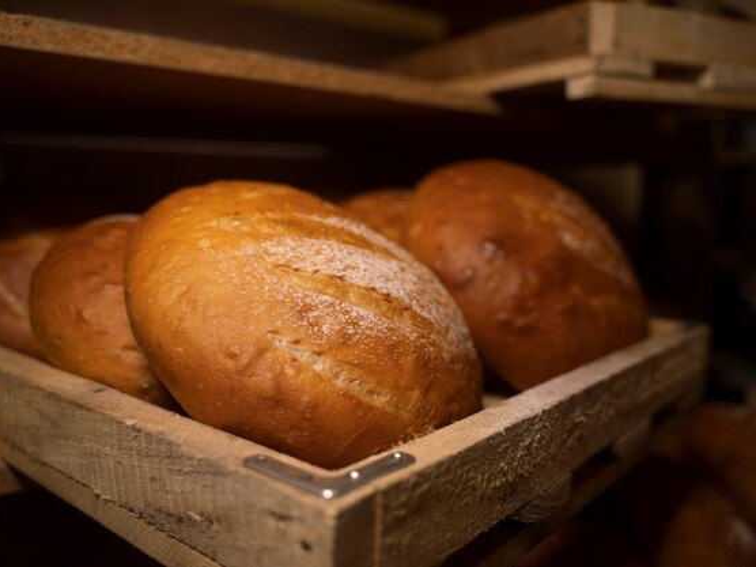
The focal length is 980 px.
The camera is separated from the metal corner bracket by 57 centimeters.
At full length, the round bread loaf at (x=295, y=322) measures close to 27 centimeters.
The round bread loaf at (x=295, y=322) is approximately 17 centimeters in width.
